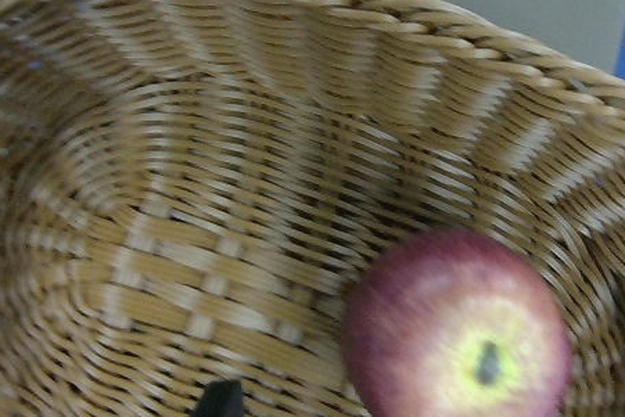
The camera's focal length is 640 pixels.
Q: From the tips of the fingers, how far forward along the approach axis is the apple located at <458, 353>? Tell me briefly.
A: 1.8 inches ahead.
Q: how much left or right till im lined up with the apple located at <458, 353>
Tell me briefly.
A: Around 0.4 inches right.
